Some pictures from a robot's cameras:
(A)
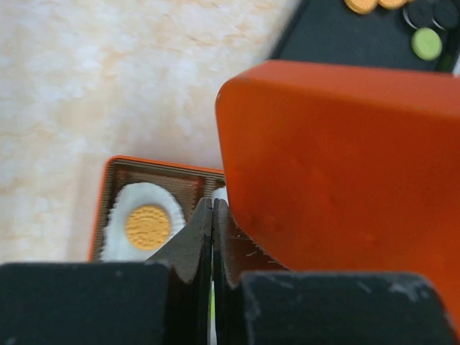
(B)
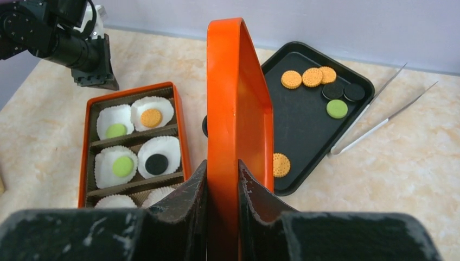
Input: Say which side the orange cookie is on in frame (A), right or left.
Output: Left.
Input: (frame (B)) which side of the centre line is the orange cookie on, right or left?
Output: Right.
